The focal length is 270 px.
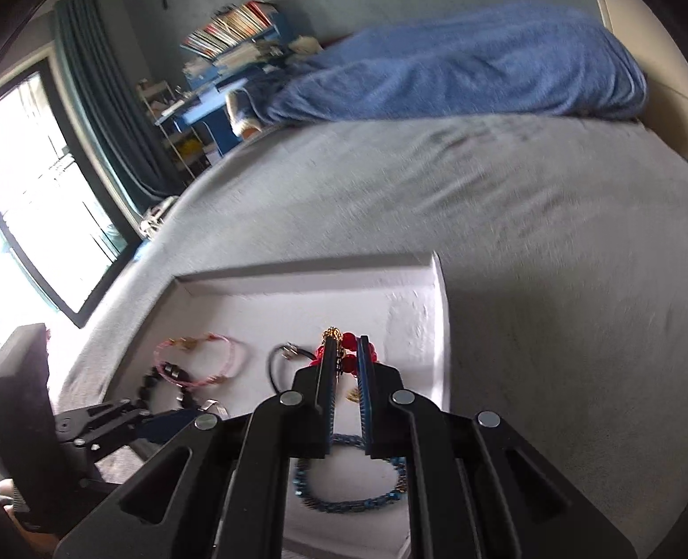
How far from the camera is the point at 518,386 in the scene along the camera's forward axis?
0.429ft

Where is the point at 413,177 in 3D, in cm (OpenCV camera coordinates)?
(9.3, -13.7, 34.0)

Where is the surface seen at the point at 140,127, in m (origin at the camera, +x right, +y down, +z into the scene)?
(-1.449, -1.084, 1.303)

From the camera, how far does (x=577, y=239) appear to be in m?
0.19

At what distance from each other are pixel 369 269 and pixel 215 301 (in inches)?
6.99

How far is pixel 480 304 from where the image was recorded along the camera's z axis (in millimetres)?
181

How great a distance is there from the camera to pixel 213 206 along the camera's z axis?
499 mm

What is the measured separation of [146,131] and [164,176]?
15.44 inches

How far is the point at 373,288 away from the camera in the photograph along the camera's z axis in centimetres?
21.2

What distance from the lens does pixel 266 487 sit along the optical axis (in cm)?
4.5

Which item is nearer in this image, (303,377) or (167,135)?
(303,377)

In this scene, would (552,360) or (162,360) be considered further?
(162,360)

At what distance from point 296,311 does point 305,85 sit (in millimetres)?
823

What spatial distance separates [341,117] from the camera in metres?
0.72

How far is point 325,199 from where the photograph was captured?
0.37m

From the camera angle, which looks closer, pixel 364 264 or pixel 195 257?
pixel 364 264

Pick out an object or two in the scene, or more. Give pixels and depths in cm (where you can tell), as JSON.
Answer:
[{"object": "blue duvet", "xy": [458, 69], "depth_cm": 51.6}, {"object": "window", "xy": [33, 202]}]

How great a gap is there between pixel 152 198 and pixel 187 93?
0.77m
